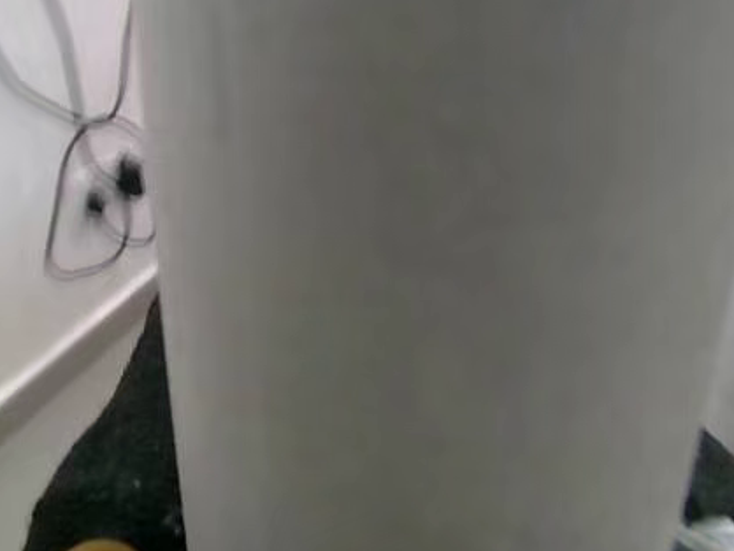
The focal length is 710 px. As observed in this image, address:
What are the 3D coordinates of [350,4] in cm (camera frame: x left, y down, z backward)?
(0.1, -1.8, -4.5)

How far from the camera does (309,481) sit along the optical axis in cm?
5.8

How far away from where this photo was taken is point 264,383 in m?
0.057

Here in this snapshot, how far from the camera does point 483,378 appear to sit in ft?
0.178

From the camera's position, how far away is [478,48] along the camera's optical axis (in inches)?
1.80

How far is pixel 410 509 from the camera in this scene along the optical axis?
0.058 meters

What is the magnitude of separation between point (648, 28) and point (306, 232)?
0.026m

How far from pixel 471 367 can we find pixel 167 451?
32 millimetres

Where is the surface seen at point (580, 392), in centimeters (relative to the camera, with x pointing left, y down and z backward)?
(-1.6, 0.9, -5.6)

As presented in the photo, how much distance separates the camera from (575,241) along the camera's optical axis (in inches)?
2.02

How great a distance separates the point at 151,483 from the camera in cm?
6.7

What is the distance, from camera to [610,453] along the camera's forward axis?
0.060m

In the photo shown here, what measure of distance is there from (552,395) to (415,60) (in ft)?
0.089

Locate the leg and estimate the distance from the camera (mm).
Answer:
[474, 250], 51 mm
